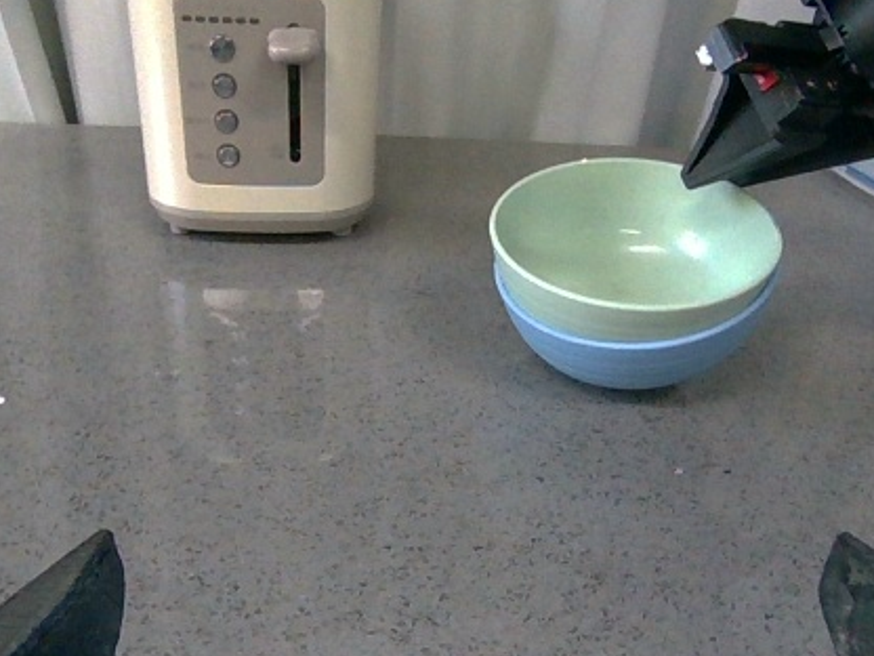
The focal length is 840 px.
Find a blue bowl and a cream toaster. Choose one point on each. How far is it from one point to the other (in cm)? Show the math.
Blue bowl: at (608, 364), depth ≈ 40.6 cm
Cream toaster: at (253, 1), depth ≈ 46.8 cm
Difference across the image ≈ 27.5 cm
Depth difference = 46.8 - 40.6 = 6.2 cm
Total distance = √(difference across the image² + depth difference²) = √(27.5² + 6.2²) = 28.2 cm
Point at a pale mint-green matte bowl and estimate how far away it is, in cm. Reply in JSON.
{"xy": [618, 253], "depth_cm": 47.8}
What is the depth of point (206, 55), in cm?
48.4
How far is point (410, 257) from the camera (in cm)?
55.1
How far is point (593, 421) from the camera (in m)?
0.402
